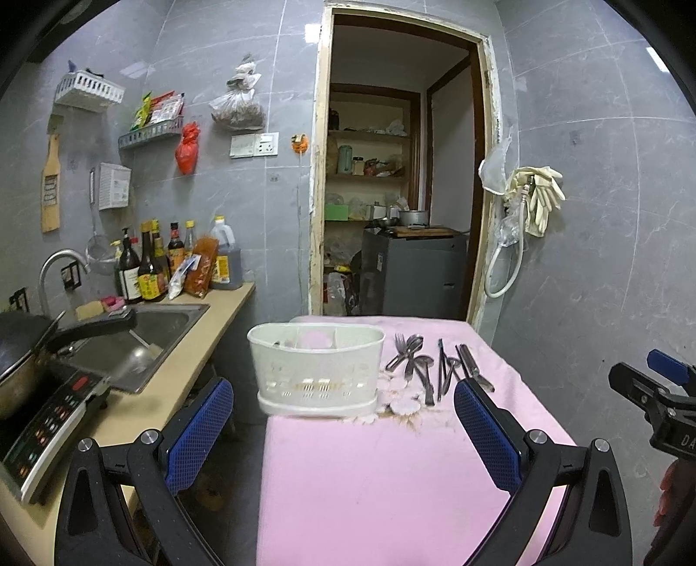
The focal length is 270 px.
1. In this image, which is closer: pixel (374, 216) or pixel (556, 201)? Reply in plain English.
Comparing pixel (374, 216) and pixel (556, 201), the smaller distance from the camera belongs to pixel (556, 201).
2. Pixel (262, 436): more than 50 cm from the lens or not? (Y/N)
Y
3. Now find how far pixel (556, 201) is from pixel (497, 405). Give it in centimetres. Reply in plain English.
The 3D distance between pixel (497, 405) and pixel (556, 201) comes to 71.5 cm.
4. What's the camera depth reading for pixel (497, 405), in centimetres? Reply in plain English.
Pixel (497, 405) has a depth from the camera of 38.5 cm.
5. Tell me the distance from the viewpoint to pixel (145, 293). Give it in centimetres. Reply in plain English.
The distance from the camera to pixel (145, 293) is 69.8 cm.
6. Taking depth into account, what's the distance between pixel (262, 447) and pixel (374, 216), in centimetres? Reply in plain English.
The real-world distance between pixel (262, 447) and pixel (374, 216) is approximately 178.4 cm.
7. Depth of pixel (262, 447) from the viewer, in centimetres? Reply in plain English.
Seen from the camera, pixel (262, 447) lies at a depth of 107.8 cm.
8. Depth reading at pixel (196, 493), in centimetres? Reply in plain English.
Pixel (196, 493) sits 71.0 cm from the camera.
